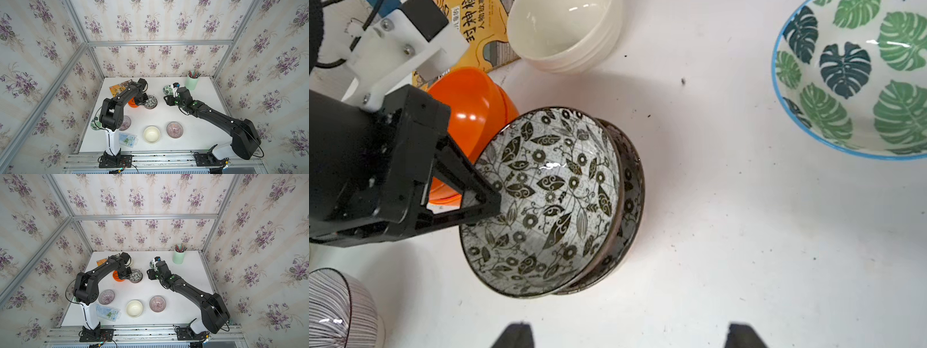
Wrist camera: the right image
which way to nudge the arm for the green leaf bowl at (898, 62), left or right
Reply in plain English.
For alignment with the green leaf bowl at (898, 62), the direction of travel is right.
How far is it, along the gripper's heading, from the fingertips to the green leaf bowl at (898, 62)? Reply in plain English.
The along-axis distance from the fingertips to the green leaf bowl at (898, 62) works out to 19.6cm.
